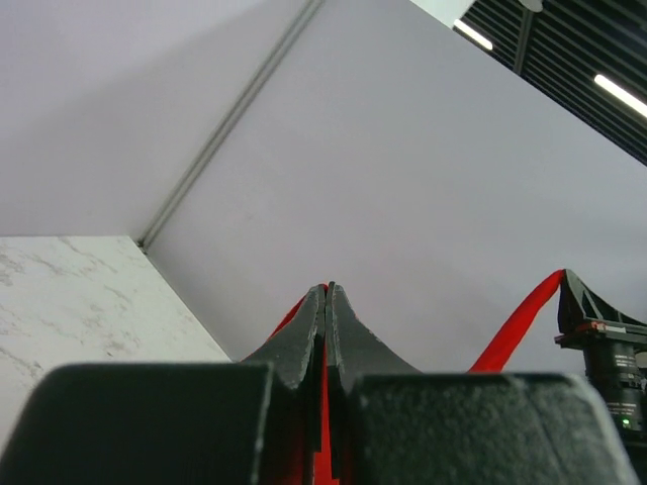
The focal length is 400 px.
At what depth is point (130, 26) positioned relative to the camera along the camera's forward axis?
70.0 centimetres

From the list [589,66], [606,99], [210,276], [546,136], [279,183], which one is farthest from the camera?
[606,99]

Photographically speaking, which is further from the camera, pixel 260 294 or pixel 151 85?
pixel 260 294

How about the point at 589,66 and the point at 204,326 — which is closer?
the point at 204,326

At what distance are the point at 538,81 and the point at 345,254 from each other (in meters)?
3.681

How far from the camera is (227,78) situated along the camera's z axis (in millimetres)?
957

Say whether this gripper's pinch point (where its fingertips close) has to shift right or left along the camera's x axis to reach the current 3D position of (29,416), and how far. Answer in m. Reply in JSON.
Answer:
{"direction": "left", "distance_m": 0.023}

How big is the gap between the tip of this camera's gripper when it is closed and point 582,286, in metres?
0.537

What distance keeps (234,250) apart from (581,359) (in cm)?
84.7

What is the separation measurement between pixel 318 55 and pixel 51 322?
0.832 m

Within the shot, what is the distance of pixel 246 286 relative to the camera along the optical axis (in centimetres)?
106.4

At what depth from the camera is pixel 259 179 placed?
104.6cm

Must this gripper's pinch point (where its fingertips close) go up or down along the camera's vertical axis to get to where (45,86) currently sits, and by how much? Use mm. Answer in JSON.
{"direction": "up", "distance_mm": 288}

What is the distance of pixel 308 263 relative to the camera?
1001mm

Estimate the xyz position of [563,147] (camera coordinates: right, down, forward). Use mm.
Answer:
(478, -198, 801)

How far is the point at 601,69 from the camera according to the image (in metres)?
3.049

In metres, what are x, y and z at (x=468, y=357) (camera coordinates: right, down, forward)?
(0.308, 0.250, 0.873)

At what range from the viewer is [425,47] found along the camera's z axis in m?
0.893

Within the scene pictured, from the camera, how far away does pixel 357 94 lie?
95.1 cm

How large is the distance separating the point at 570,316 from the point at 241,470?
604 mm

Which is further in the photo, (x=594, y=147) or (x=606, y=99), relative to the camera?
(x=606, y=99)

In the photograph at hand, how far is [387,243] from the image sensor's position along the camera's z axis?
93.1cm

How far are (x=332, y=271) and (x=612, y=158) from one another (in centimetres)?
63.4

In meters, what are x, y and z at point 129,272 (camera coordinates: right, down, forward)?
(-0.508, 0.072, 1.004)

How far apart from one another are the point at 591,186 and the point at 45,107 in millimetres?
1040

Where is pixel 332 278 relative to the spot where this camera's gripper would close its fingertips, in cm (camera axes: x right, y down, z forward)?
(0.9, 6.6, 83.0)

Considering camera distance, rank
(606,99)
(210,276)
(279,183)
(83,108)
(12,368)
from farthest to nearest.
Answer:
(606,99) → (210,276) → (279,183) → (83,108) → (12,368)
